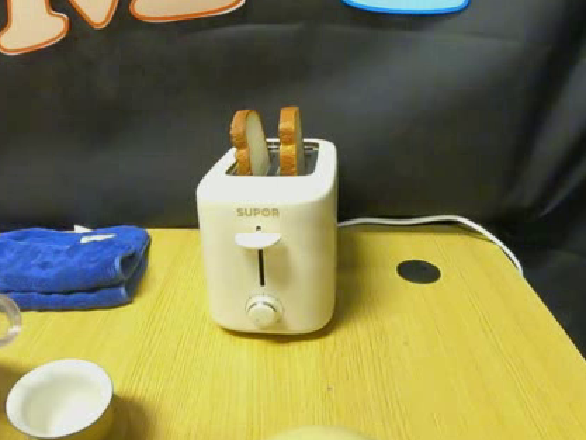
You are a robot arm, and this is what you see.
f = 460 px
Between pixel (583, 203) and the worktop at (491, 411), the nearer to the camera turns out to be the worktop at (491, 411).
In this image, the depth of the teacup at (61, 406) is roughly 286 mm.
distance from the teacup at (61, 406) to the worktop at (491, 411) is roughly 343 mm
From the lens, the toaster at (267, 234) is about 375 mm away.
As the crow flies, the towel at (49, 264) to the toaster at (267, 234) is 333 mm.
